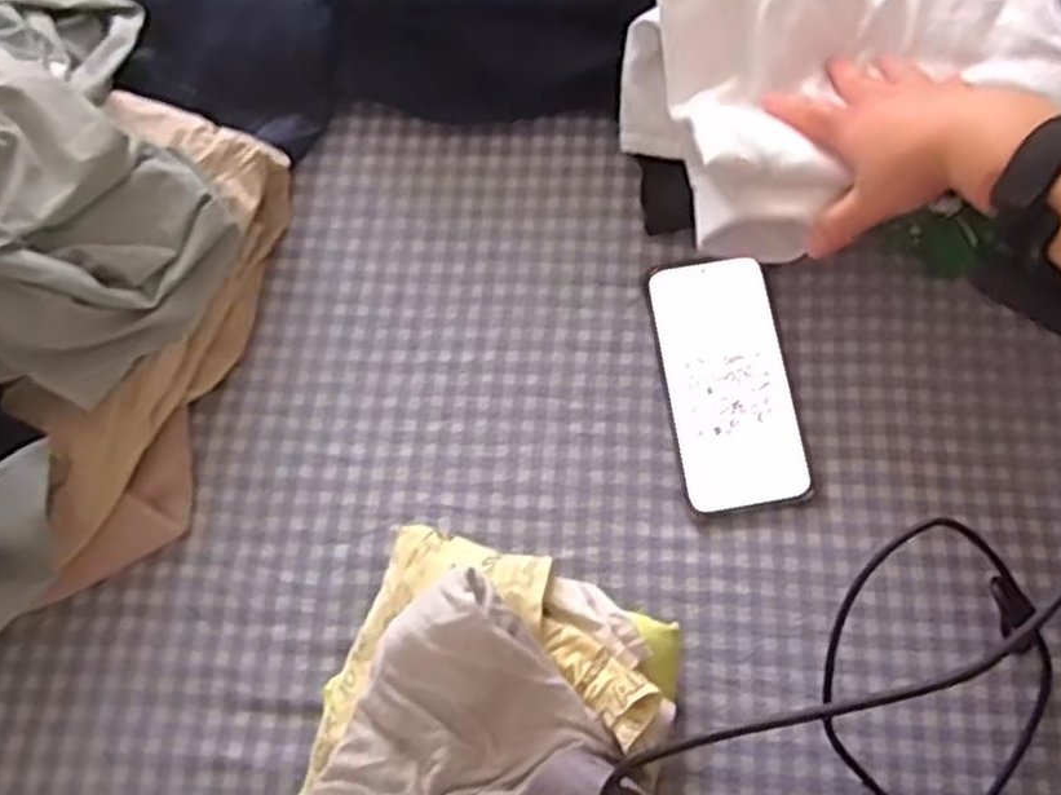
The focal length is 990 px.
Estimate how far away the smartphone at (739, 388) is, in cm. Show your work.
Opposite edges: (704, 261), (753, 509)
True size across the view ≈ 15.7 cm
Size in pixels = √((753 − 704)² + (509 − 261)²) = 253 px
Depth = focal length × true size / size in pixels = 990 × 15.7 / 253 = 61.4 cm
